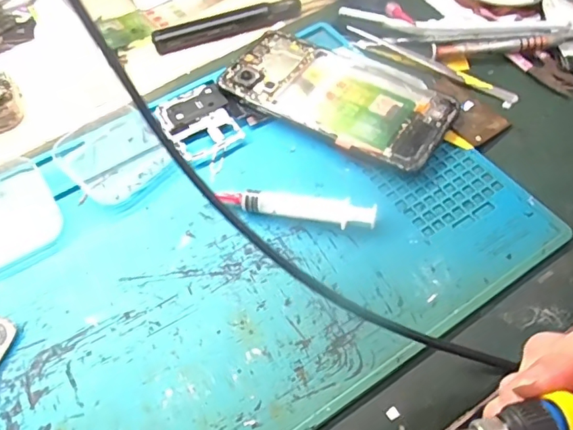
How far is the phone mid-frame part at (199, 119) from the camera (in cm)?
35.0
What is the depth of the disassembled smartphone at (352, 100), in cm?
34.9
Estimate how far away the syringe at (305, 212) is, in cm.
30.2
